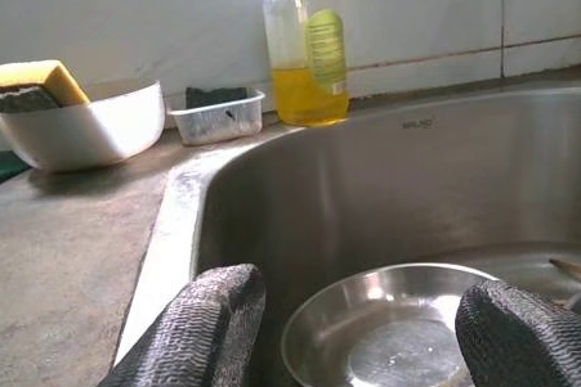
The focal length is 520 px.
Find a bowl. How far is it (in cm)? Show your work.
Position in the image: (99, 134)
Edge pixels: (12, 147), (164, 112)
Span in the image = sqrt((164 - 12)**2 + (147 - 112)**2) = 156 px
Actual span ~ 12.0 cm
Distance = focal length * actual span / span in the image = 520 * 12.0 / 156 = 40.0 cm
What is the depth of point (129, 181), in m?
0.390
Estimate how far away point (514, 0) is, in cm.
53.7
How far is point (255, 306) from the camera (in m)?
0.099
